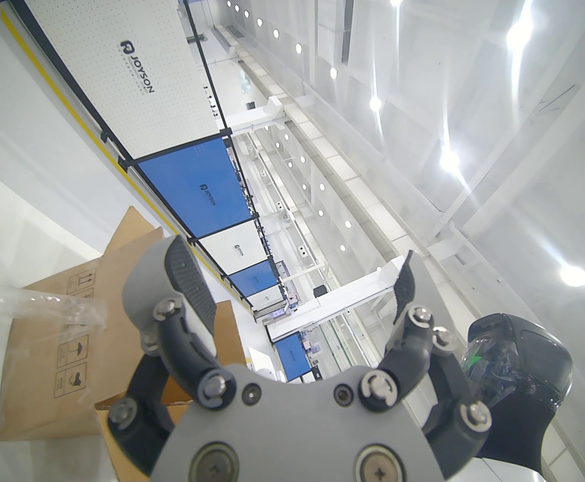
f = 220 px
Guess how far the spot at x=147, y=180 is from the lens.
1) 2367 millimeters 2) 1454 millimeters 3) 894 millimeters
1
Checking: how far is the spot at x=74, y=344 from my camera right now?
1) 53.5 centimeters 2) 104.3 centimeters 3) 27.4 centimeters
3
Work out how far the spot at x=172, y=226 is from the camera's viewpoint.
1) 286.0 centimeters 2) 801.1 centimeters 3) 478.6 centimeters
1
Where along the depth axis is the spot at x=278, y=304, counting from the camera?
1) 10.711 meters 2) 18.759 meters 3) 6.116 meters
3
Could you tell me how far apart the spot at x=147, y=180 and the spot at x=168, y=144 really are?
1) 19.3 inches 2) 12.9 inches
1
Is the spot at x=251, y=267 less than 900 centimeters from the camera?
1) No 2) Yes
2
